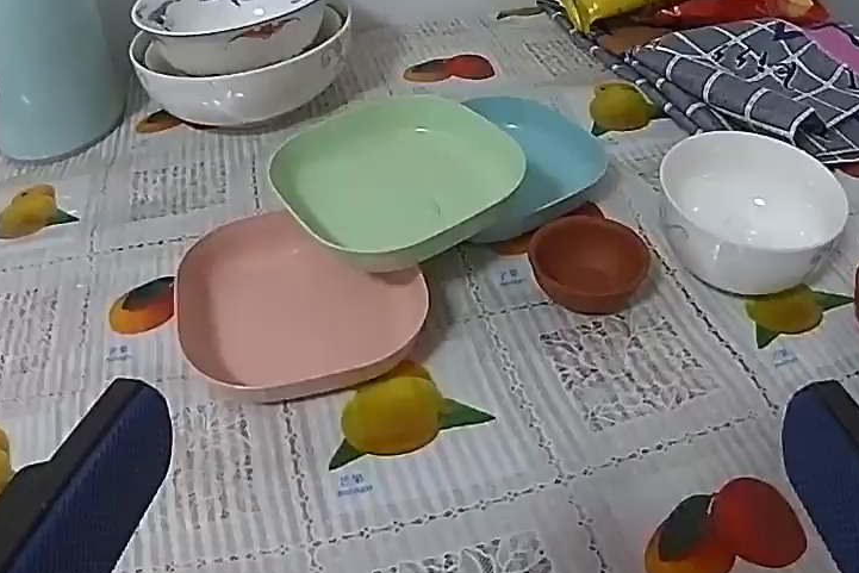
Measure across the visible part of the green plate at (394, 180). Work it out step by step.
Actual span ≈ 13.7 cm
Edges: (304, 227), (496, 125)
Span in pixels = √((496 − 304)² + (227 − 125)²) = 217 px
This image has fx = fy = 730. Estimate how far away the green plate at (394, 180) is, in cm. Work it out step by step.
Distance = focal length × actual span / span in pixels = 730 × 13.7 / 217 = 46.1 cm
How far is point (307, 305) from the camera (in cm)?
42.1
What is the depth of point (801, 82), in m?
0.594
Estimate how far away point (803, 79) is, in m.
0.597
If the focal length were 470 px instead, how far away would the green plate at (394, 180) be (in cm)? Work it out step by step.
Distance = focal length × actual span / span in pixels = 470 × 13.7 / 217 = 29.7 cm
